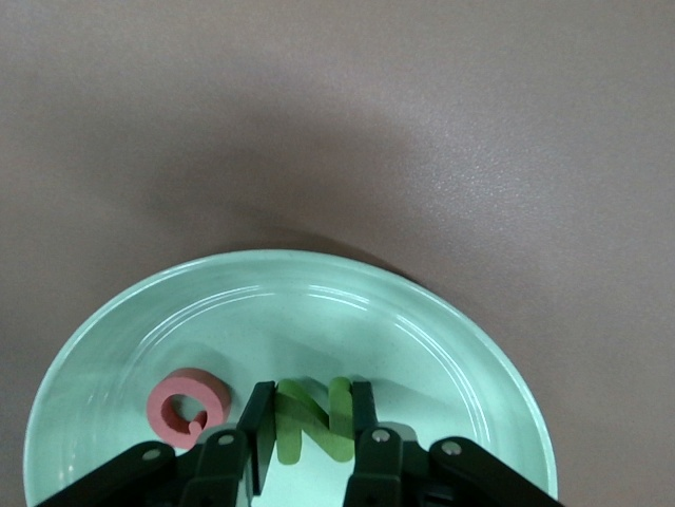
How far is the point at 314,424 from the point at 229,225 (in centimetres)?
7.9

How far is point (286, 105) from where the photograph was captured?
0.144m

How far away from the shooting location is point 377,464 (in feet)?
0.334

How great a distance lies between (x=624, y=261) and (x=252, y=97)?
148 mm

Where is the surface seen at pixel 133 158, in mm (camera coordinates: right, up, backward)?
(-77, 36, -150)

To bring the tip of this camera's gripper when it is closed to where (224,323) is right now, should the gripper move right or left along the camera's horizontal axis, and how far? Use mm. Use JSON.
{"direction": "left", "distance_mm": 34}

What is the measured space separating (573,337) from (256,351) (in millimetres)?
123

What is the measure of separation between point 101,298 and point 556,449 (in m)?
0.196

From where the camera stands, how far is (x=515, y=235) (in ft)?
0.491

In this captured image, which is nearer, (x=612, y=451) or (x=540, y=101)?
(x=540, y=101)

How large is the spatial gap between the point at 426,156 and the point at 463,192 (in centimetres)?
1.9

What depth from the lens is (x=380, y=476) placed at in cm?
9.2

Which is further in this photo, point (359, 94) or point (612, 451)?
point (612, 451)

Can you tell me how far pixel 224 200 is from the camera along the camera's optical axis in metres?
0.152

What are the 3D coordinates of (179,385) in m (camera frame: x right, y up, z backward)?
(-0.063, -0.051, -0.160)

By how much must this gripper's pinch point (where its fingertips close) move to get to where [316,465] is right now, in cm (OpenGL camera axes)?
(0.1, -2.8, -0.6)

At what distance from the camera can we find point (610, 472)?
168mm

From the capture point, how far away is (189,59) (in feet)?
0.466

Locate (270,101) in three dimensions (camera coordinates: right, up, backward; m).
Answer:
(-0.025, 0.054, -0.144)

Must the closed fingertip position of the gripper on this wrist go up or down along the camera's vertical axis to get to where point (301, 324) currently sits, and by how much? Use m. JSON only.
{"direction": "up", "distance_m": 0.033}

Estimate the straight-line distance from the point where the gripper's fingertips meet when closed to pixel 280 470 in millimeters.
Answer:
36

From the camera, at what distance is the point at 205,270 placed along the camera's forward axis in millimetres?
138

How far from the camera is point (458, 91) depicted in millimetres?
140

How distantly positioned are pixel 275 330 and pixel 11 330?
11.2 centimetres
